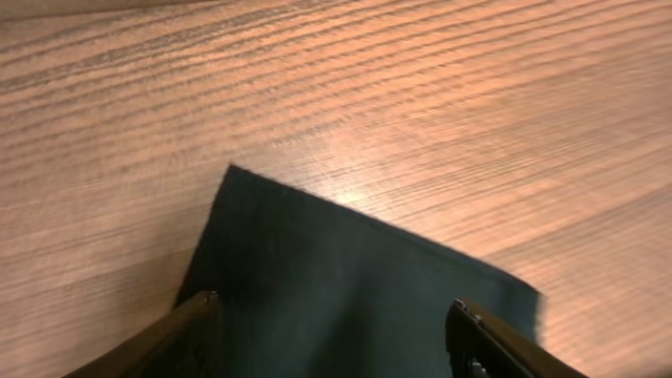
Centering the tool tip on the dark fabric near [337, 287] calls for a sideways translation of 0.1 centimetres right.
